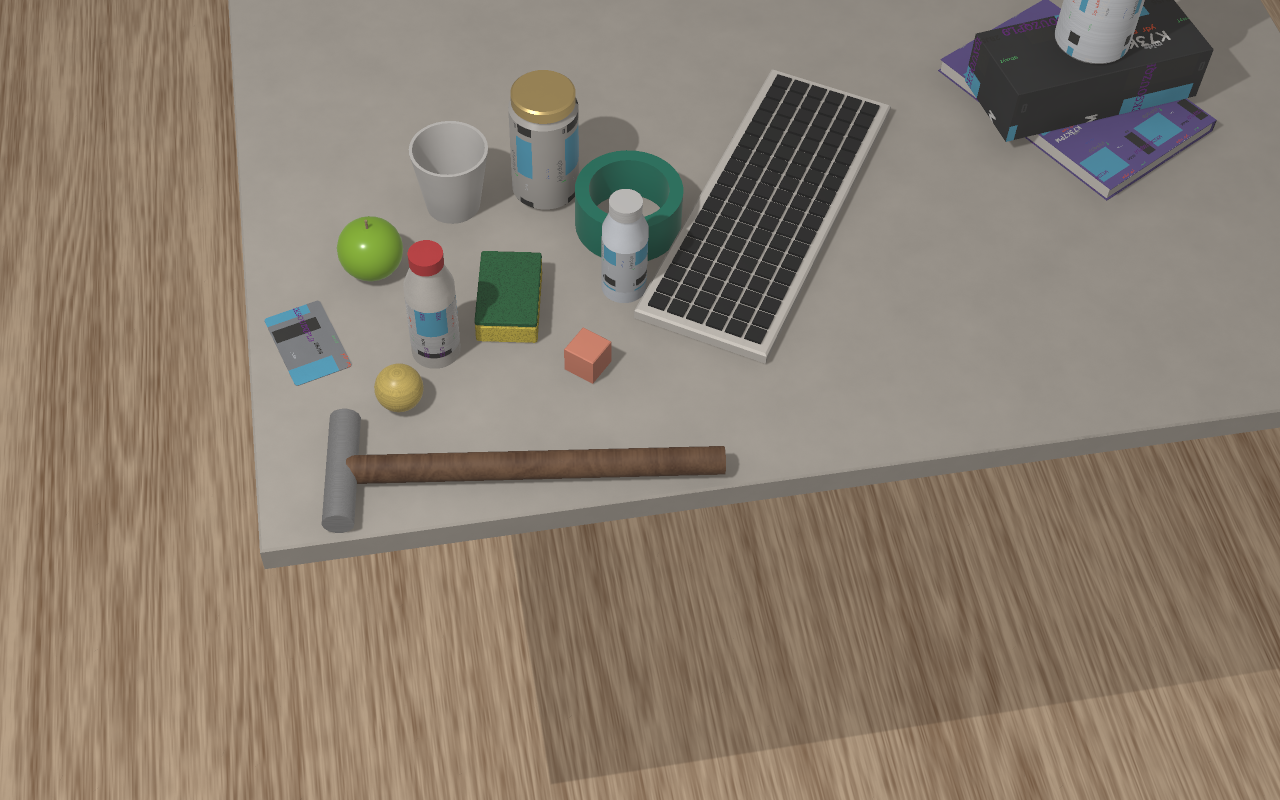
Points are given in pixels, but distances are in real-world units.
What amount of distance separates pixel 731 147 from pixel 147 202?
1446 millimetres

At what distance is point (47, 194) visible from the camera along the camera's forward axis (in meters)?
2.83

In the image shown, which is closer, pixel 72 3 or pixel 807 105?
pixel 807 105

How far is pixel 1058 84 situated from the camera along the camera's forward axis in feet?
5.46

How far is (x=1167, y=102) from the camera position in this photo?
174.4cm

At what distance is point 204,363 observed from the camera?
2.62 m

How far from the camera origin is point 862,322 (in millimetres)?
1582

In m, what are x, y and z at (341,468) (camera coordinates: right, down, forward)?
(-0.251, 0.058, 1.437)

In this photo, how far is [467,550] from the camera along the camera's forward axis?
243.3 centimetres

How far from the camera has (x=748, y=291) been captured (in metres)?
1.58

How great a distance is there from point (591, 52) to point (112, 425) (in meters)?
1.13

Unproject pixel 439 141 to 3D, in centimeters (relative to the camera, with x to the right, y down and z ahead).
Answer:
(-19.1, -24.7, 163.1)

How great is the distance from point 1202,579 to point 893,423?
1112mm

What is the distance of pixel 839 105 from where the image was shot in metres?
1.73

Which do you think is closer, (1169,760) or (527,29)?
(527,29)

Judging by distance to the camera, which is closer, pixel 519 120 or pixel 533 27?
pixel 519 120

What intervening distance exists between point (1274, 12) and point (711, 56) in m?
1.81
